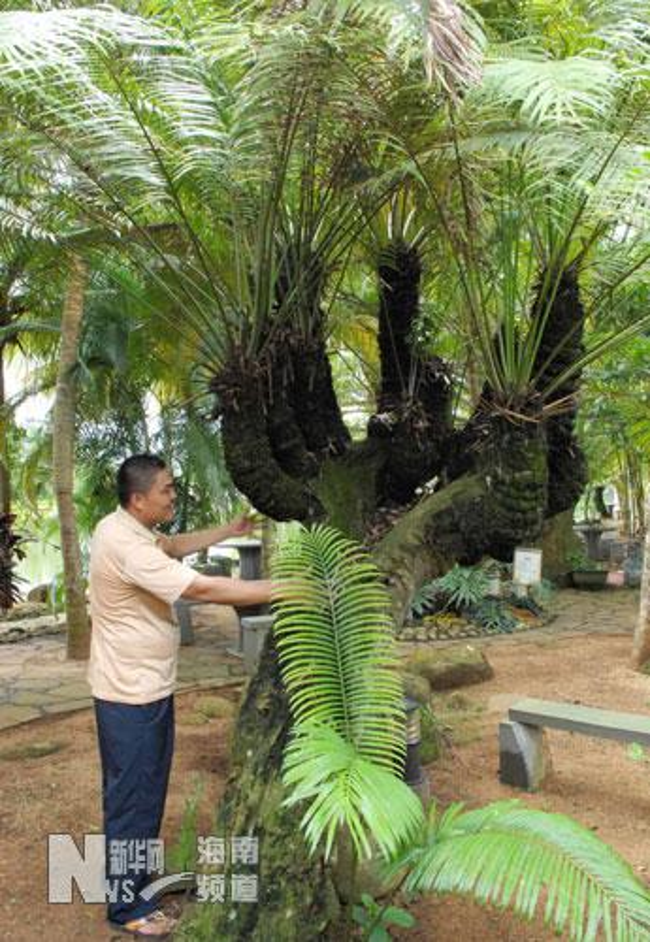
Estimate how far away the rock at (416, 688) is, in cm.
479.7
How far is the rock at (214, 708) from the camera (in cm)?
537.1
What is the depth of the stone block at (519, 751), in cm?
403.9
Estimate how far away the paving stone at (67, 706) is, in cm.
554.7
